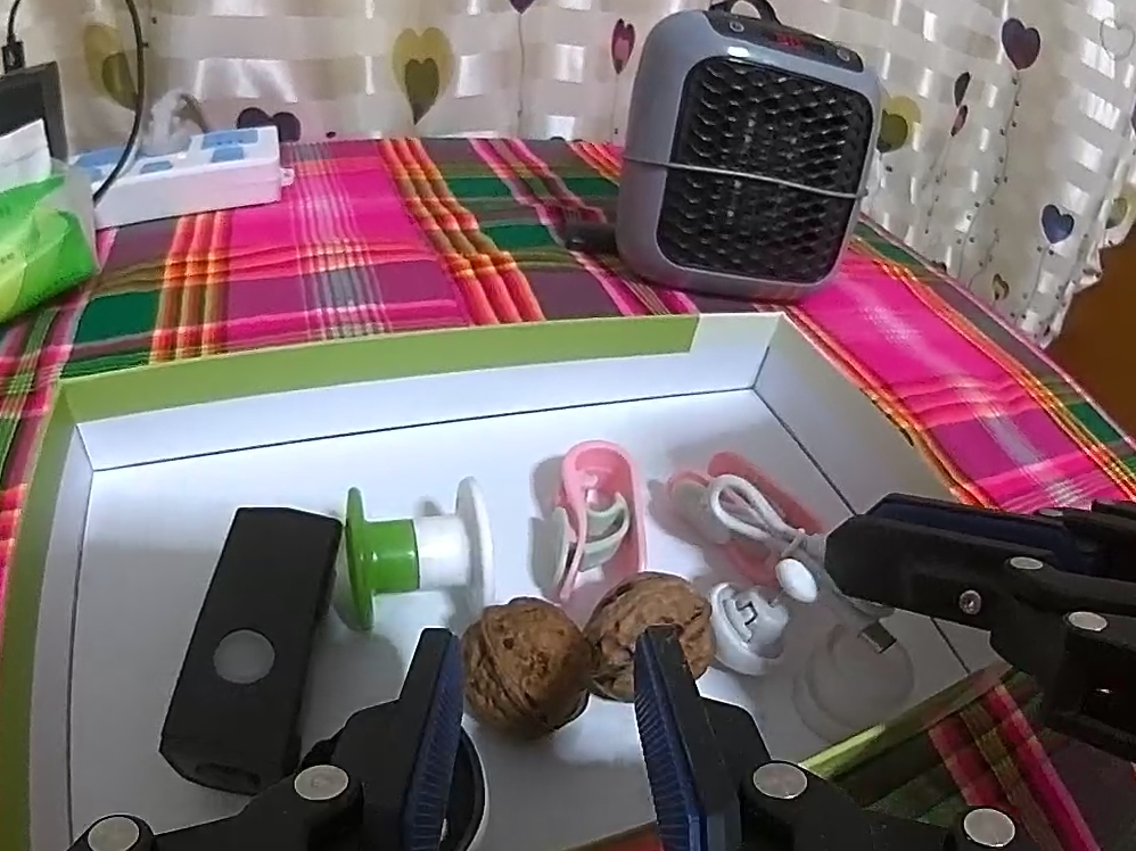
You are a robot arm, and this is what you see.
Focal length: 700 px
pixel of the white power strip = (196, 174)
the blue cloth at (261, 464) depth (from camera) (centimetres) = Blue cloth not found.
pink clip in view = 1.
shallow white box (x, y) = (433, 402)
